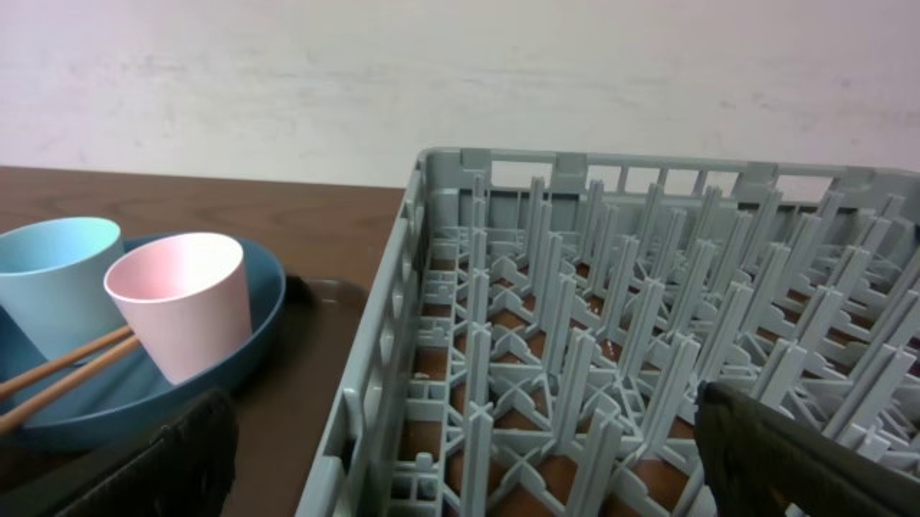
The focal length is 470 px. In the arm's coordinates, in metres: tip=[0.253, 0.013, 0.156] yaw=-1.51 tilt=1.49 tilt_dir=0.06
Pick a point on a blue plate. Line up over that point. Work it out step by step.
Blue plate: at (120, 410)
Where the gripper would land: below the image
Offset right in the image ~ -0.172 m
Offset up in the image ~ 0.102 m
Image right, in the arm's axes = (cos(yaw), sin(yaw)) = (cos(-1.51), sin(-1.51)) = (0.061, -0.998)
Image up, in the arm's axes = (-sin(yaw), cos(yaw)) = (0.998, 0.061)
Move = offset right * image right + offset up * image up = -0.172 * (0.061, -0.998) + 0.102 * (0.998, 0.061) = (0.091, 0.178) m
Goal = tip + move = (0.253, 0.013) + (0.091, 0.178) = (0.344, 0.191) m
Length of the move = sqrt(0.091**2 + 0.178**2) = 0.200 m
Lined up to begin with (within 0.02 m)? 0.200 >= 0.02, so no
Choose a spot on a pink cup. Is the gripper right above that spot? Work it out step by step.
Pink cup: at (206, 293)
Where the gripper would land: below the image
Offset right in the image ~ -0.141 m
Offset up in the image ~ 0.152 m
Image right, in the arm's axes = (cos(yaw), sin(yaw)) = (cos(-1.51), sin(-1.51)) = (0.061, -0.998)
Image up, in the arm's axes = (-sin(yaw), cos(yaw)) = (0.998, 0.061)
Move = offset right * image right + offset up * image up = -0.141 * (0.061, -0.998) + 0.152 * (0.998, 0.061) = (0.143, 0.150) m
Goal = tip + move = (0.253, 0.013) + (0.143, 0.150) = (0.396, 0.163) m
Length of the move = sqrt(0.143**2 + 0.150**2) = 0.207 m
Lined up (within 0.02 m)? 0.207 >= 0.02, so no
